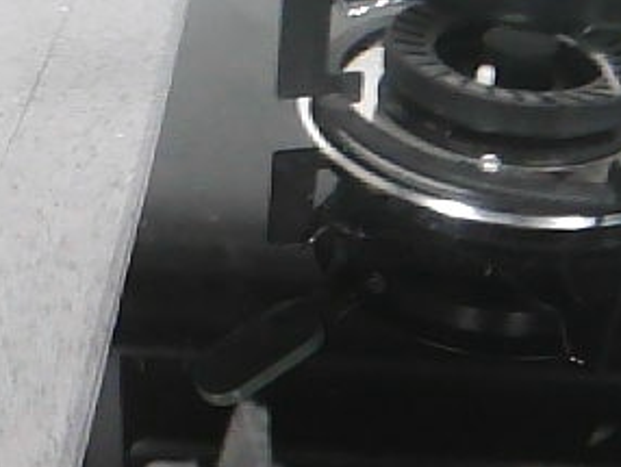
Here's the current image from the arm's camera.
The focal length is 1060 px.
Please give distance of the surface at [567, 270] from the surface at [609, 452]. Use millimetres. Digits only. 88
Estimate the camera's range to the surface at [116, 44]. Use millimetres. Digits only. 523
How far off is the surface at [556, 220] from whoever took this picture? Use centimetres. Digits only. 39.9
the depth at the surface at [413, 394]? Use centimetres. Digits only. 32.4
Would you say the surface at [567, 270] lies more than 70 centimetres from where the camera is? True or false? false
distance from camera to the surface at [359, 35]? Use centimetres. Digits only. 45.9
